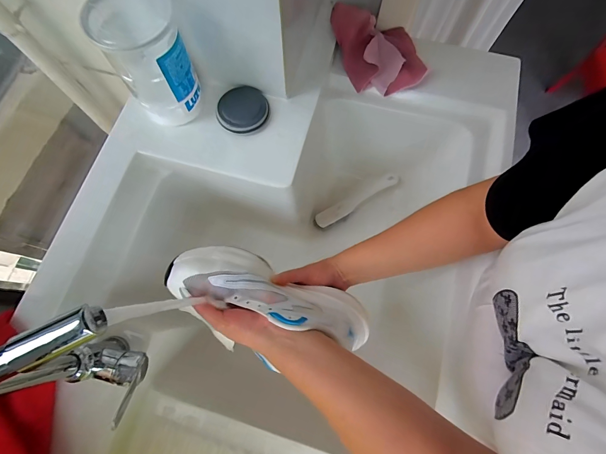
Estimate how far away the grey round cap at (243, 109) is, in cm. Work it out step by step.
Opposite edges: (216, 109), (269, 109)
Real size parallel to the image plane ≈ 8.3 cm
Size in the image = 269 − 216 = 53 px
Focal length ≈ 310 px
Distance = focal length × real size / size in the image = 310 × 8.3 / 53 = 48.5 cm
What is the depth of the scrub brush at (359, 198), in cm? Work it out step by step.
Opposite edges: (315, 224), (394, 174)
Real size parallel to the image plane ≈ 20.8 cm
Size in the image = √((394 − 315)² + (224 − 174)²) = 93 px
Distance = focal length × real size / size in the image = 310 × 20.8 / 93 = 69.3 cm
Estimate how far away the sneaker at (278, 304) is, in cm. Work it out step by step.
Opposite edges: (169, 264), (368, 325)
Real size parallel to the image plane ≈ 27.3 cm
Size in the image = √((368 − 169)² + (325 − 264)²) = 208 px
Distance = focal length × real size / size in the image = 310 × 27.3 / 208 = 40.7 cm
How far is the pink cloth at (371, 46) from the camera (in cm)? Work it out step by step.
Opposite edges: (340, 3), (390, 94)
Real size parallel to the image plane ≈ 18.2 cm
Size in the image = √((390 − 340)² + (94 − 3)²) = 104 px
Distance = focal length × real size / size in the image = 310 × 18.2 / 104 = 54.2 cm
